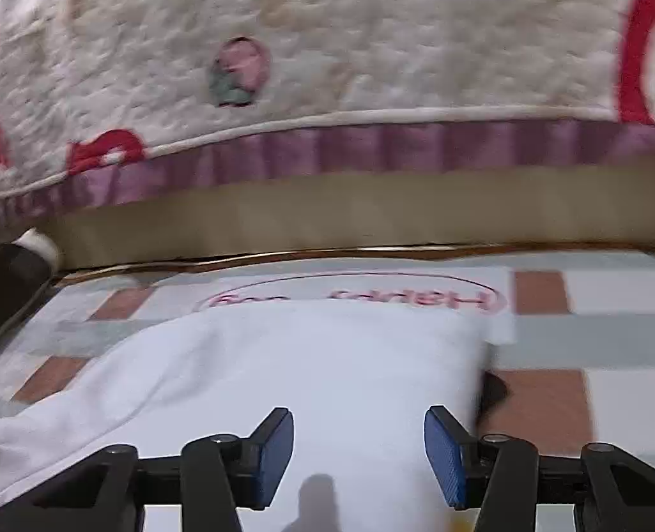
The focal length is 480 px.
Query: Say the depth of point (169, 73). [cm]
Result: 45.4 centimetres
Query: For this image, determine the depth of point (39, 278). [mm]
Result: 560 millimetres
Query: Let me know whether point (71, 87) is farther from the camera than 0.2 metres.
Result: Yes
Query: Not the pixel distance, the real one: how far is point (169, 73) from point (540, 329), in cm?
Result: 42.9 centimetres
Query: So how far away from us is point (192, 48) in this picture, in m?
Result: 0.433 metres
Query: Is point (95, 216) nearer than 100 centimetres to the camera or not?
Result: Yes
